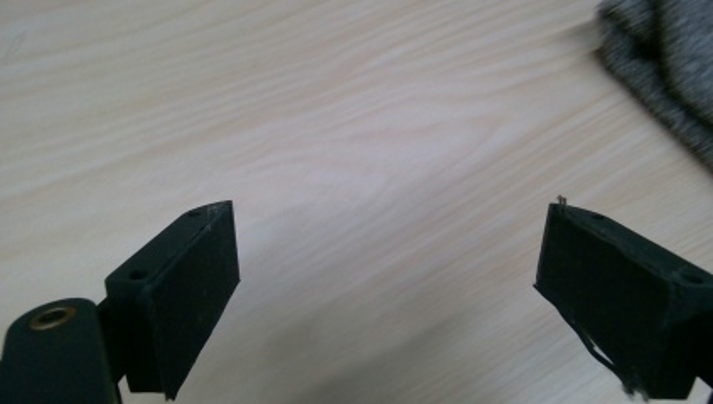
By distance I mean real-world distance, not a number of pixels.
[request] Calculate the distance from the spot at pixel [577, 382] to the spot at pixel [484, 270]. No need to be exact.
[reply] 46 mm.
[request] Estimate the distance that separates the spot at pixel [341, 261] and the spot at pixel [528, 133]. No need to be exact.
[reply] 104 mm.
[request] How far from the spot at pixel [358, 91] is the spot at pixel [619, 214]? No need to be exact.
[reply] 125 mm.
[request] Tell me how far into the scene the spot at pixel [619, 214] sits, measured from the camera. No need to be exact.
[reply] 148 mm.
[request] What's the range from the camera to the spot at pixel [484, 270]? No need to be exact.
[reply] 137 mm.
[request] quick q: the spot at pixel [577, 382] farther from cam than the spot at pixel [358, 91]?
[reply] No.
